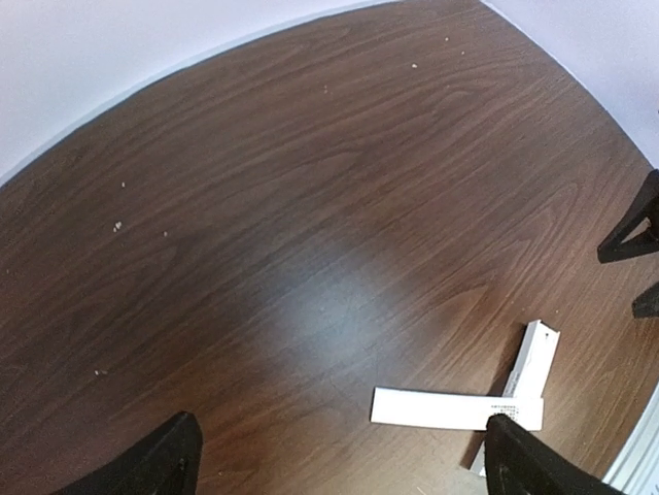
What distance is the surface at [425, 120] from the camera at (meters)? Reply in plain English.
The depth of the surface at [425, 120] is 0.38 m.
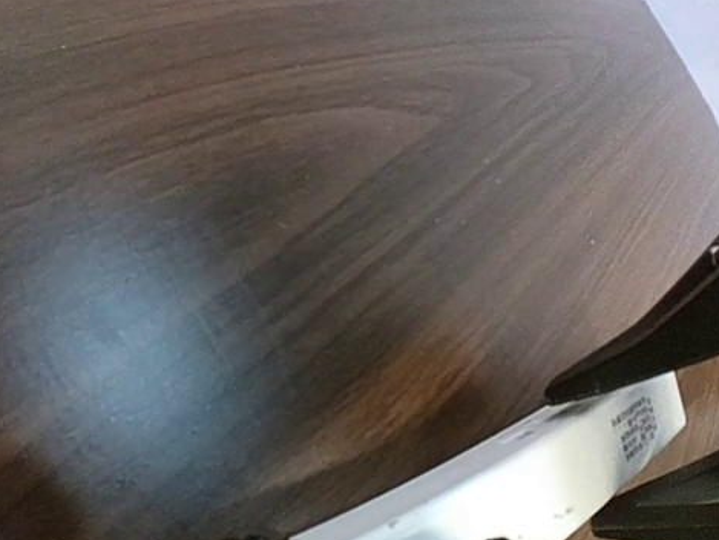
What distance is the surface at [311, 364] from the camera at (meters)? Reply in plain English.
The depth of the surface at [311, 364] is 0.12 m.
